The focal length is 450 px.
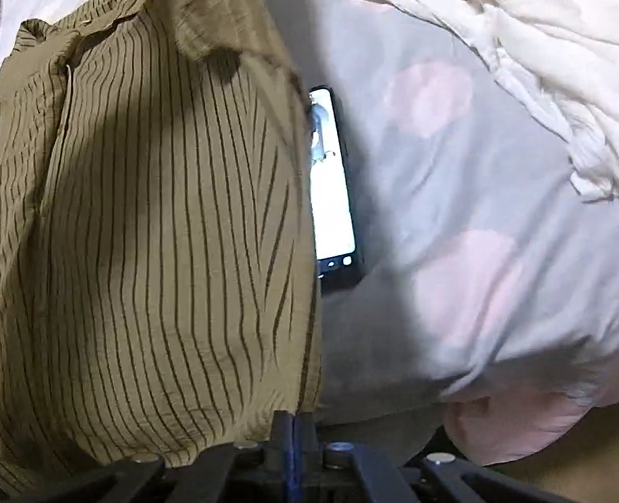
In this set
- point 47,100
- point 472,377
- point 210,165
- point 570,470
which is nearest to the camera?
point 472,377

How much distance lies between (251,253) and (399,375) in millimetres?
121

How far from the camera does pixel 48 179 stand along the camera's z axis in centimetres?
40.2

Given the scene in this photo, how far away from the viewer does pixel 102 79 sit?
0.440m

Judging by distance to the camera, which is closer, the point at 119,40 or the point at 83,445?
the point at 83,445

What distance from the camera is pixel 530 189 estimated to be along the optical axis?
0.849 ft

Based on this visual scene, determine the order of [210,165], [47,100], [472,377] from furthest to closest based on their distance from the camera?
[47,100]
[210,165]
[472,377]

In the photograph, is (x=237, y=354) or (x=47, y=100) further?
(x=47, y=100)

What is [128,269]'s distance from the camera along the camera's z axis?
0.326 m

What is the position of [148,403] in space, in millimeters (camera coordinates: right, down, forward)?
(-112, 104, 297)

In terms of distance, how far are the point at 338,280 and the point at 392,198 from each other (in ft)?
0.198

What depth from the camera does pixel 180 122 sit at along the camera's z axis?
1.211ft

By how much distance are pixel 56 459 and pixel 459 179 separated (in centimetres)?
38.1

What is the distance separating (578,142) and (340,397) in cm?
22.8

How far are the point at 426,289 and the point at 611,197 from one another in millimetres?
134

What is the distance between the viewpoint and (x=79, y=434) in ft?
1.034

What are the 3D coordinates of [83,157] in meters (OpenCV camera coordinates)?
(-0.208, -0.094, 0.393)

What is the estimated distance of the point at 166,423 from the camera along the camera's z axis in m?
0.296

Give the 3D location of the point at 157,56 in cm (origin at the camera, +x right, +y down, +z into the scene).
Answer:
(-14.8, -19.9, 41.7)

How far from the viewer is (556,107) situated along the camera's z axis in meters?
0.269

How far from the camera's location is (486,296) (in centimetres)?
25.1

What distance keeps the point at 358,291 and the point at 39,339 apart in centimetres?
26.7

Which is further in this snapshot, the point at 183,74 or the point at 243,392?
the point at 183,74
